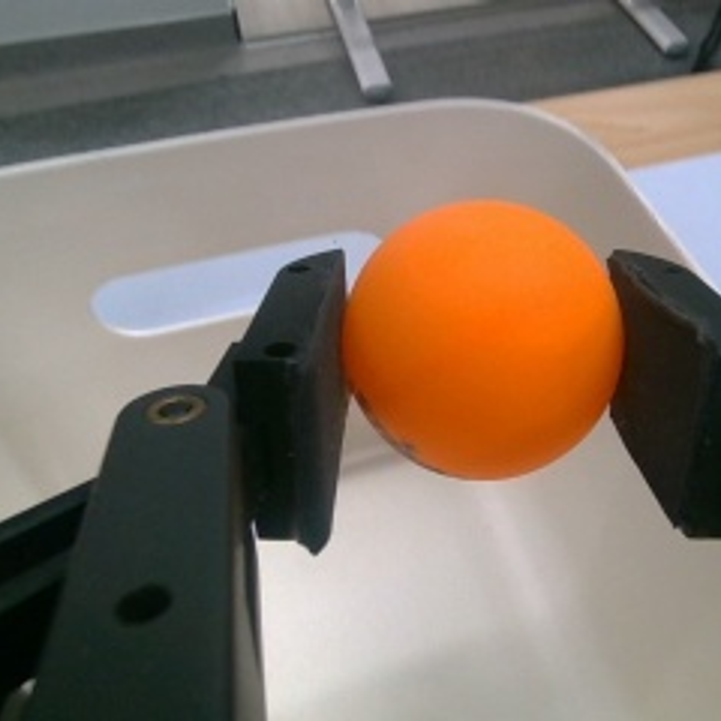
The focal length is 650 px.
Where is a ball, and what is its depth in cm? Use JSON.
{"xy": [485, 340], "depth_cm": 9.5}
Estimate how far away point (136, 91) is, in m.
1.468
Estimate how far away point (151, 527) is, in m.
0.059
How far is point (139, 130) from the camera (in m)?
1.396
